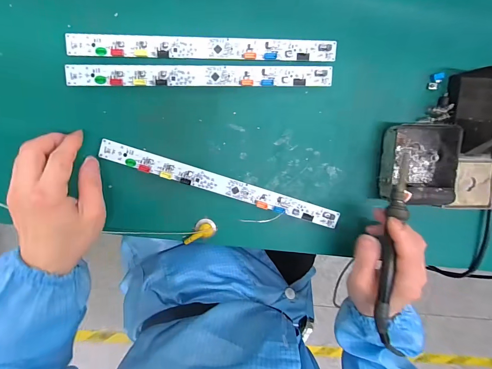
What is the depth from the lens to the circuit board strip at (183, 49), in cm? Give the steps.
Opposite edges: (64, 44), (336, 51)
True size across the line of sight ≈ 29.5 cm
Size in the image = sqrt((336 - 64)^2 + (51 - 44)^2) = 272 px
Focal length ≈ 290 px
Depth = focal length * true size / size in the image = 290 * 29.5 / 272 = 31.5 cm
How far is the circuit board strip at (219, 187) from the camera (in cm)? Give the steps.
Opposite edges: (100, 148), (338, 222)
True size across the line of sight ≈ 29.2 cm
Size in the image = sqrt((338 - 100)^2 + (222 - 148)^2) = 249 px
Depth = focal length * true size / size in the image = 290 * 29.2 / 249 = 34.0 cm
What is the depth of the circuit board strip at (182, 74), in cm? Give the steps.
Opposite edges: (65, 76), (331, 76)
True size across the line of sight ≈ 29.4 cm
Size in the image = 331 - 65 = 266 px
Depth = focal length * true size / size in the image = 290 * 29.4 / 266 = 32.1 cm
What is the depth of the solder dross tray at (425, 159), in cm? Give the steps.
Opposite edges: (380, 164), (458, 164)
True size across the line of sight ≈ 9.3 cm
Size in the image = 458 - 380 = 78 px
Depth = focal length * true size / size in the image = 290 * 9.3 / 78 = 34.6 cm
